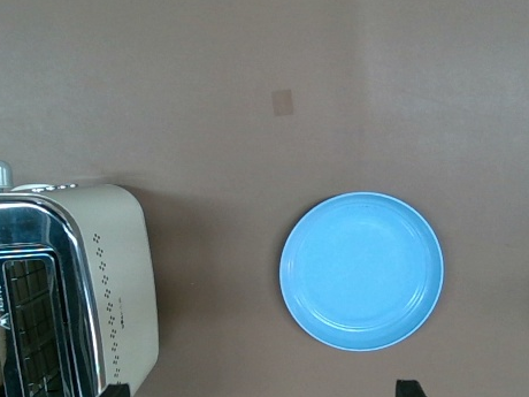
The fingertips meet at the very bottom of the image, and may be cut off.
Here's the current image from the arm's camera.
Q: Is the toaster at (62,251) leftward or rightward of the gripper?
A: Left
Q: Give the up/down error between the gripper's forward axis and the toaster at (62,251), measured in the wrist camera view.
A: Up 1.8 centimetres
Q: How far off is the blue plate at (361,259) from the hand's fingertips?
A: 40.3 centimetres
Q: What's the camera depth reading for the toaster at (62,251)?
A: 37.4 centimetres
